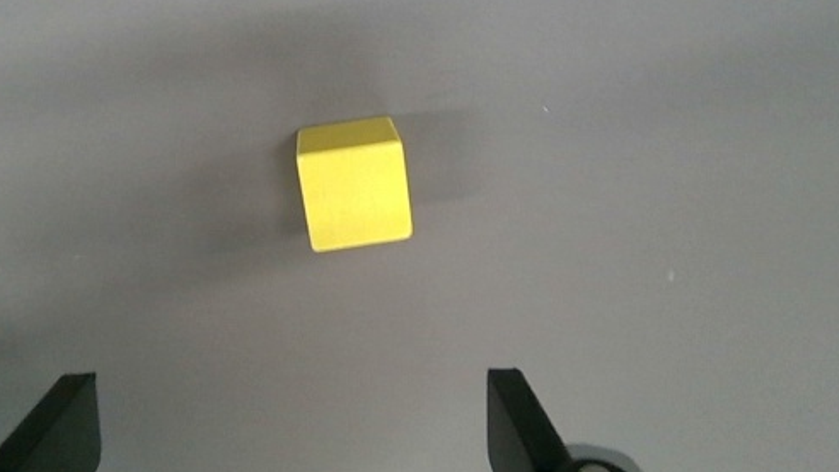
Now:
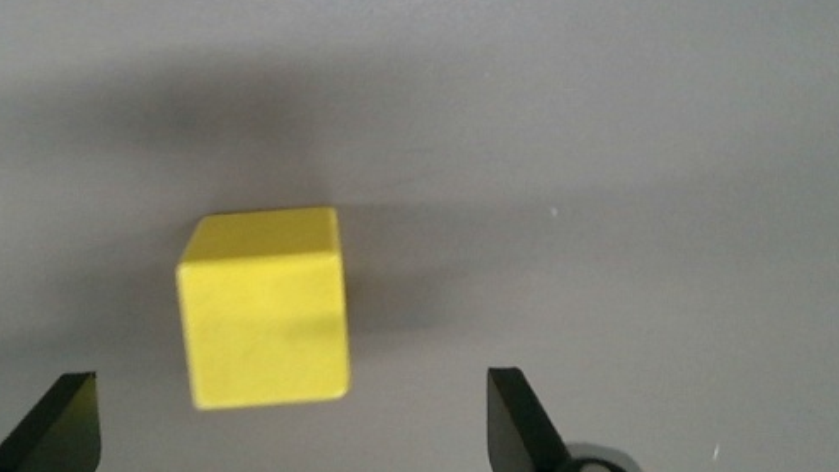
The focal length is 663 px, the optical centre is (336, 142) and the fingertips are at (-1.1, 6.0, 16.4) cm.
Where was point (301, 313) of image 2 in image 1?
[378, 183]
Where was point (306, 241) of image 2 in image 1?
[377, 135]
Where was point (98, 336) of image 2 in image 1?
[233, 216]
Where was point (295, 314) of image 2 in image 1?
[374, 184]
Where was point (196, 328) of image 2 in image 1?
[309, 198]
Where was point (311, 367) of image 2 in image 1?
[386, 219]
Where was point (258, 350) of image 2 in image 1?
[351, 210]
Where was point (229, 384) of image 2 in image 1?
[333, 234]
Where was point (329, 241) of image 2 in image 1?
[393, 134]
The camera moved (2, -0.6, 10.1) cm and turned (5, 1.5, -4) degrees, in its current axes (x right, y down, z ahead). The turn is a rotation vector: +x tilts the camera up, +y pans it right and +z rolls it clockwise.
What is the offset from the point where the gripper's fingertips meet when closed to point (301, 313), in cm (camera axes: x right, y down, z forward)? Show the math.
Same point in image 1: (378, 183)
Lens distortion: small
Corrected for the turn = (378, 183) rotated by (-5, -1.5, 4) degrees = (356, 244)
Disparity in y = 244 - 313 = -69 px
Pixels from centre = 244 - 142 = 102 px
Depth = (focal length * move down - pixels from centre * move ahead) / disparity = (663 * (-0.6) - 102 * 10.1) / (-69) = (-397.8 - 1030.2) / (-69) = -1428 / (-69) = 20.7 cm
Right of the camera = (x - centre x) * depth / focal length = (301 - 336) * 20.7 / 663 = -1.1 cm
Down from the camera = (y - centre y) * depth / focal length = (313 - 142) * 20.7 / 663 = 5.3 cm
Offset = (right, down, depth) - fingertips = (-1.1, 5.3, 20.7) - (-1.1, 6.0, 16.4) = (0.0, -0.7, 4.3) cm
Between the fingers? no
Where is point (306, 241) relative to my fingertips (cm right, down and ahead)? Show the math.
Same point in image 1: (377, 135)
Lens distortion: small
Corrected for the turn = (377, 135) rotated by (-5, -1.5, 4) degrees = (358, 195)
Disparity in x = 358 - 306 = 52 px
Pixels from centre = 358 - 336 = 22 px
Depth = (focal length * move right - pixels from centre * move ahead) / disparity = (663 * 2 - 22 * 10.1) / 52 = (1326 - 222.2) / 52 = 1103.8 / 52 = 21.2 cm
Right of the camera = (x - centre x) * depth / focal length = (306 - 336) * 21.2 / 663 = -1.0 cm
Down from the camera = (y - centre y) * depth / focal length = (241 - 142) * 21.2 / 663 = 3.2 cm
Offset = (right, down, depth) - fingertips = (-1.0, 3.2, 21.2) - (-1.1, 6.0, 16.4) = (0.1, -2.8, 4.8) cm
Between the fingers? no
